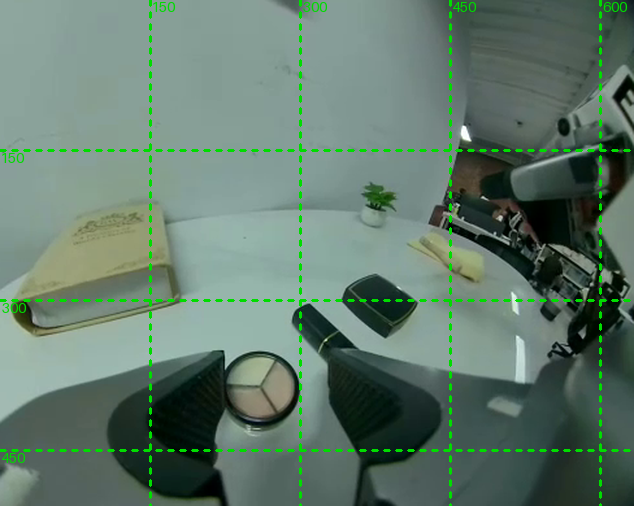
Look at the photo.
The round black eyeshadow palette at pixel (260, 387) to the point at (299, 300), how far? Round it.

The round black eyeshadow palette at pixel (260, 387) and the point at (299, 300) sit about 0.13 m from each other.

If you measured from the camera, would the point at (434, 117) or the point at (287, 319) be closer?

The nearer to the camera, of the point at (434, 117) and the point at (287, 319), is the point at (287, 319).

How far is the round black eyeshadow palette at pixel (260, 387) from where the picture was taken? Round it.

In camera coordinates, the round black eyeshadow palette at pixel (260, 387) has a depth of 0.08 m.

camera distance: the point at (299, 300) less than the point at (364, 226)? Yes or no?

Yes

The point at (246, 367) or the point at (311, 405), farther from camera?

Checking the point at (246, 367) against the point at (311, 405), the farther from the camera turns out to be the point at (311, 405).

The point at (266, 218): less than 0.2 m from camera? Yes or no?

No

